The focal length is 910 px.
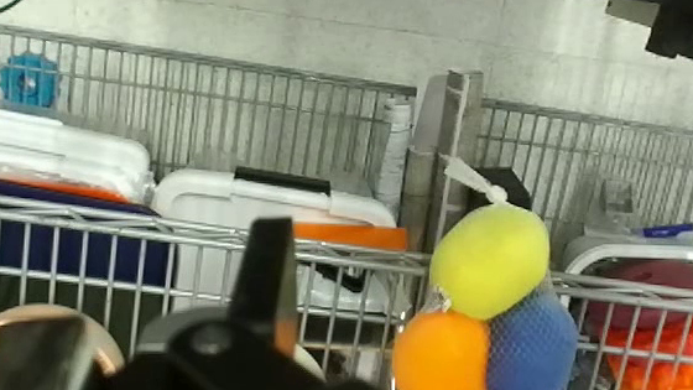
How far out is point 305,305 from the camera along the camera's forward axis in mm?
1031

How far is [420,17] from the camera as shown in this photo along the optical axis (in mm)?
1285

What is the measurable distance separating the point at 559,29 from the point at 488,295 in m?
0.785

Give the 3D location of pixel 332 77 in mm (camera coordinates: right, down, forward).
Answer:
(-19, -162, 1243)

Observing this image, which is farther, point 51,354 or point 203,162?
point 203,162

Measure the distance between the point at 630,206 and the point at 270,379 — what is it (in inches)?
47.57

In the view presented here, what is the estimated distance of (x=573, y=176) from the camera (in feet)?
4.180

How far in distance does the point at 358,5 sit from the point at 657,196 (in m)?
0.508

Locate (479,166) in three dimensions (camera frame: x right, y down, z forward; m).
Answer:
(0.186, -0.040, 1.260)

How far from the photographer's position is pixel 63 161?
104.4cm

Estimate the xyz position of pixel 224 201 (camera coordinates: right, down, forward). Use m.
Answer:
(-0.139, 0.007, 1.051)

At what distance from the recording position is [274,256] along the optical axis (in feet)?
0.458

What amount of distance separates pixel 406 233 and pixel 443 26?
31.9 cm

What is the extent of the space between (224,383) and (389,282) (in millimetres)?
903

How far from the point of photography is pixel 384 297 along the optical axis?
1018mm

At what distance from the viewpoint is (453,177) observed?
1.139m

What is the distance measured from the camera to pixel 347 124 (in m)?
1.288

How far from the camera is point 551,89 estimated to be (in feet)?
4.296

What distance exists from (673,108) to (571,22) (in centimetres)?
20.1

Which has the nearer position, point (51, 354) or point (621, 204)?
point (51, 354)
